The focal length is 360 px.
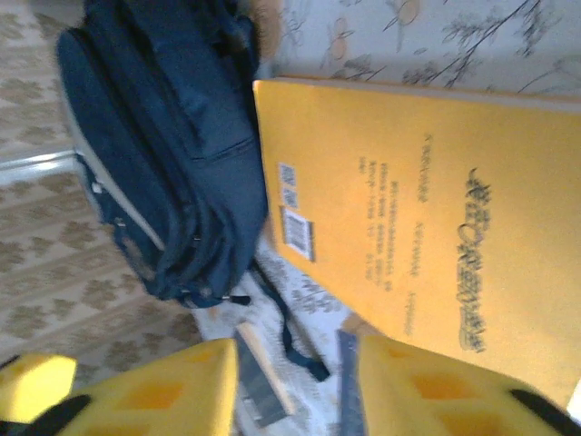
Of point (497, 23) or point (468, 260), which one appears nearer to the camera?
point (497, 23)

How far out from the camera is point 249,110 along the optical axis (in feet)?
0.86

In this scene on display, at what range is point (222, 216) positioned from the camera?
29.0 centimetres

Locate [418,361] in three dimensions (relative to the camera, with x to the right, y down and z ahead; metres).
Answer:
(0.026, 0.030, 0.074)

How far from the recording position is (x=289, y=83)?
0.21 m

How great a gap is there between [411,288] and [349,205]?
2.18 inches

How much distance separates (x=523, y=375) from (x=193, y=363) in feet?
0.46

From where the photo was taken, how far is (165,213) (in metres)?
0.31

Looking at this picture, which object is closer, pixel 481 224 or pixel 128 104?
pixel 481 224

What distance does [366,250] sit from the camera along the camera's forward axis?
8.01 inches

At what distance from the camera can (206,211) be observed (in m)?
0.30

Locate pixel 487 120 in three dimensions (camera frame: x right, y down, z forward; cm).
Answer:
(6.9, -3.5, 12.5)

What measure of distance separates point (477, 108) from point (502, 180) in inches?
1.07

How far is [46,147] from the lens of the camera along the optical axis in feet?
2.54

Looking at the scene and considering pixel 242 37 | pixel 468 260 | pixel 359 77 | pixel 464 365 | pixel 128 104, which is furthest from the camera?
pixel 128 104

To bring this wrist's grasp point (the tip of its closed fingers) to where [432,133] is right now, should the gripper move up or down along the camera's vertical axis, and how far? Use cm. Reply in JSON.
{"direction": "up", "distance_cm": 7.0}

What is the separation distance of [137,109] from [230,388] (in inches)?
10.83

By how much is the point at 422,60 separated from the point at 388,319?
139 millimetres

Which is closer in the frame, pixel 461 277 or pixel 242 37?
pixel 461 277

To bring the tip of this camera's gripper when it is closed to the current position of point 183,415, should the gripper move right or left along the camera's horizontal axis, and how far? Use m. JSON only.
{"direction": "left", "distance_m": 0.019}

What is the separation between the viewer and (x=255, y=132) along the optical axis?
10.44 inches

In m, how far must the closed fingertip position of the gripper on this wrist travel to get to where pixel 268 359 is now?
0.39

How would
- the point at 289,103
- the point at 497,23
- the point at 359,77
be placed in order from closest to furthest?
the point at 497,23, the point at 359,77, the point at 289,103

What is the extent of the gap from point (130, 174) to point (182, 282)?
0.14 m

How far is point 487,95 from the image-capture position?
13.1 centimetres

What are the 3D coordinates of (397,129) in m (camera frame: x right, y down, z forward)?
(0.046, -0.039, 0.157)

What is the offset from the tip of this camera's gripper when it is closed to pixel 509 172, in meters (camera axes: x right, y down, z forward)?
(0.075, -0.052, 0.031)
